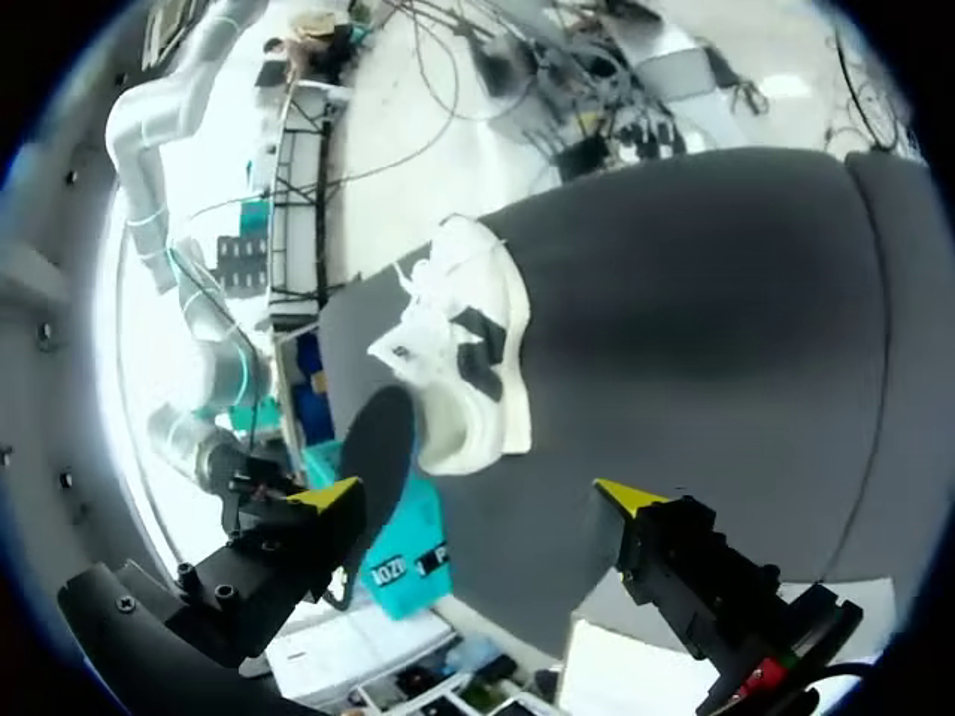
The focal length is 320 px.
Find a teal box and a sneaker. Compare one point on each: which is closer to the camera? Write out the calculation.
Teal box: pixel (406, 573), depth ≈ 48.0 cm
Sneaker: pixel (452, 346), depth ≈ 30.6 cm
Compare the depths: 30.6 < 48.0
Answer: sneaker
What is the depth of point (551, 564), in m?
0.358
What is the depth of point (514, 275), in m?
0.325
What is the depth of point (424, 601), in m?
0.513
